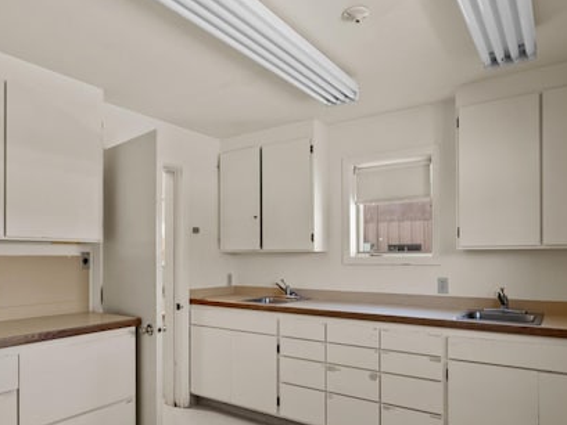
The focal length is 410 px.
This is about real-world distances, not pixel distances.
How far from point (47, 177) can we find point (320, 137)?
2196 mm

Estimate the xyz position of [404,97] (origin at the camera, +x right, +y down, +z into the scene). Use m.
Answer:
(0.91, -0.86, 3.20)

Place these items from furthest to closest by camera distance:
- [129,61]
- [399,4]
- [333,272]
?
[333,272]
[129,61]
[399,4]

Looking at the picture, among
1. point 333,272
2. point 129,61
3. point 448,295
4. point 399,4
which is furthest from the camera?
point 333,272

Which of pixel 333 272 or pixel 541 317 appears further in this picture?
pixel 333 272

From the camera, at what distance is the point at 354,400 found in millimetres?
2746

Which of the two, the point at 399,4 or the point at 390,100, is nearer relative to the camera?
the point at 399,4

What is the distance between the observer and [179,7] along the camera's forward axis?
182 cm

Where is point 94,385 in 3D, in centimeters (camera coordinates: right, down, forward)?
(-111, 102, 232)

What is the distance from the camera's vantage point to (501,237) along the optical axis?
2.73 meters

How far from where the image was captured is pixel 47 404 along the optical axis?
6.85ft

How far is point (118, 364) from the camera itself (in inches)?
96.5

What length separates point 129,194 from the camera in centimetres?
275

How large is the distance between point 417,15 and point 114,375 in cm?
263

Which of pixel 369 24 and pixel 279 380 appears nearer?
pixel 369 24

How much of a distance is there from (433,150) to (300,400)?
7.16 feet

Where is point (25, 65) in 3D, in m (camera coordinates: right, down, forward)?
(-1.57, -0.88, 2.54)

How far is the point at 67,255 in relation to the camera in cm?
284

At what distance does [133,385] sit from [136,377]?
7 cm

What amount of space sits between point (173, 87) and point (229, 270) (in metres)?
1.92

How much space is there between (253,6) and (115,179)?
5.22 feet

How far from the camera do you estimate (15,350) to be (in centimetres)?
200

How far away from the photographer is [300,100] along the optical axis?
3.21 meters
